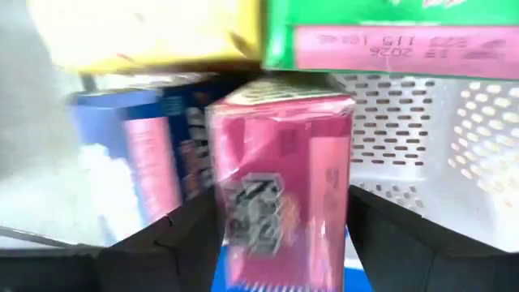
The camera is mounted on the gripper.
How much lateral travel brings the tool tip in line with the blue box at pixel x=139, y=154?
5.2 cm to the left

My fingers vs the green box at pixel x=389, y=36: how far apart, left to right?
1.9 cm to the right

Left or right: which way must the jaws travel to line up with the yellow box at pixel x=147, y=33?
left

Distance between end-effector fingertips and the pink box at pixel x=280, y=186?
3.3 cm

